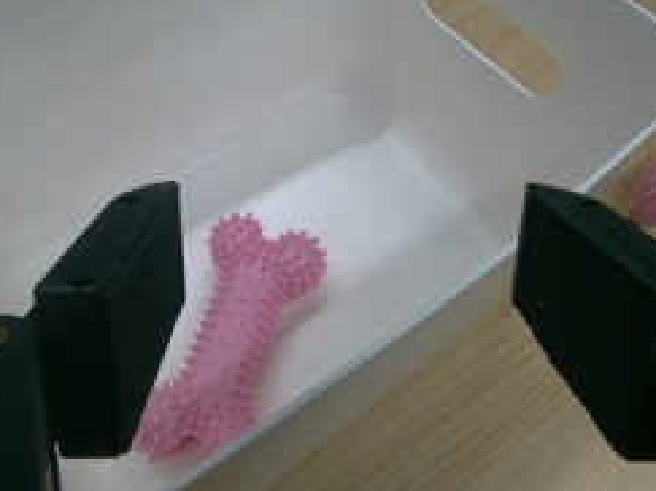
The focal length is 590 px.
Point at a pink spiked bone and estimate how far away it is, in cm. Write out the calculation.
Location: (201, 411)
Opposite edges: (196, 441), (271, 242)
Span in pixels = √((271 − 196)² + (441 − 242)²) = 213 px
True span ≈ 9.2 cm
Depth = focal length × true span / span in pixels = 590 × 9.2 / 213 = 25.5 cm
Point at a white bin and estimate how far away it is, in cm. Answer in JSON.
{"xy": [211, 49], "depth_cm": 29.1}
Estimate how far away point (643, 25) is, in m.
0.202
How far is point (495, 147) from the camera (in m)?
0.293
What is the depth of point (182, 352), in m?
0.278
